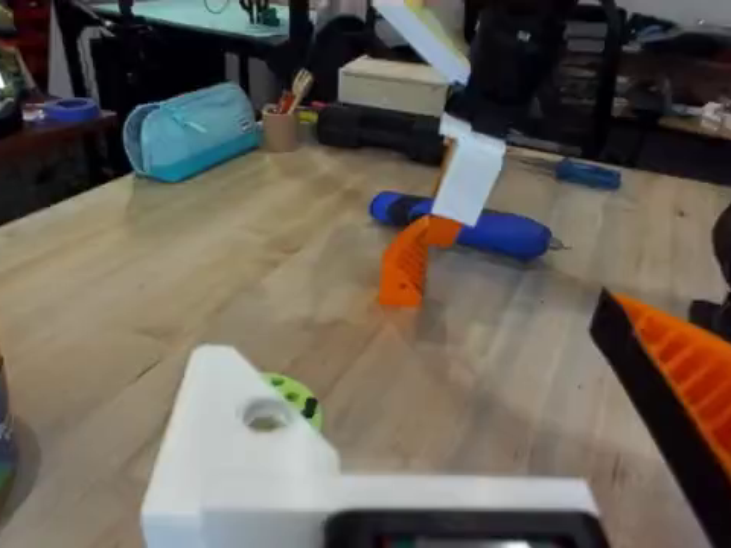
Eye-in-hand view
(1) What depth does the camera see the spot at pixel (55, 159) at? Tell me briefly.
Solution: About 2.769 m.
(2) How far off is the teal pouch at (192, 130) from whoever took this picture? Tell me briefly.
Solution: Close to 0.759 m.
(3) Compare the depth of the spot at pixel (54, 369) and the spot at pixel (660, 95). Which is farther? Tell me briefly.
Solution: Farther: the spot at pixel (660, 95)
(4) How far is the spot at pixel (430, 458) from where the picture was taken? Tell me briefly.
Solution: Maybe 0.374 m.
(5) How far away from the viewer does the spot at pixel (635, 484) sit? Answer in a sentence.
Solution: I'd say 0.368 m.
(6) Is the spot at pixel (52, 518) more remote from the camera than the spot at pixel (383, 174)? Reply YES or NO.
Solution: NO
